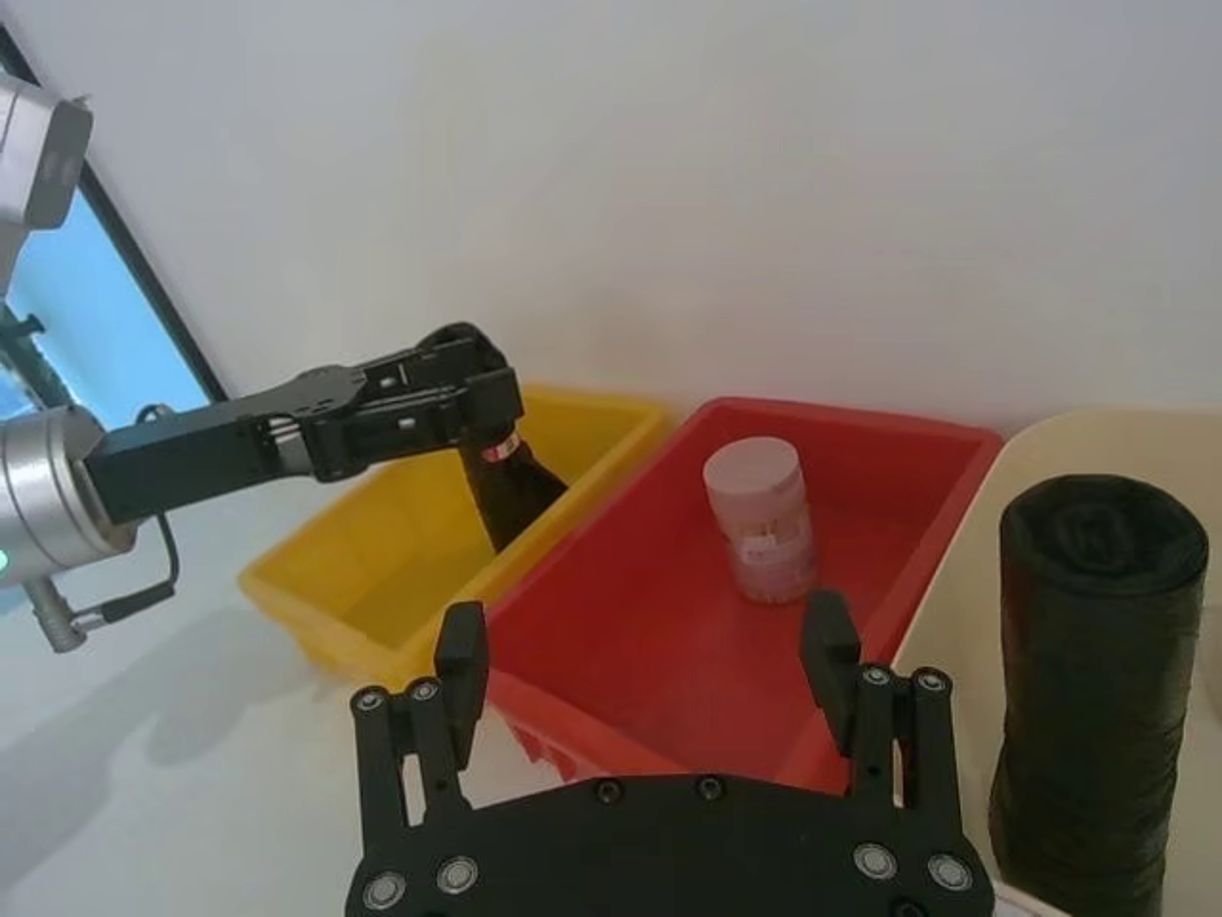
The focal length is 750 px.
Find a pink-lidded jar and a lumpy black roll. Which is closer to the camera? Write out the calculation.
Pink-lidded jar: at (753, 476), depth ≈ 37.8 cm
Lumpy black roll: at (1104, 554), depth ≈ 18.3 cm
Depths: 18.3 < 37.8
Closer to the camera: lumpy black roll
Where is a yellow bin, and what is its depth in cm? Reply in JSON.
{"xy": [363, 583], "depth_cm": 53.0}
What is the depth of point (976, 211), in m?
0.340
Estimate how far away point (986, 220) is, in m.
0.341
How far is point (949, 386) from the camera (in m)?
0.397
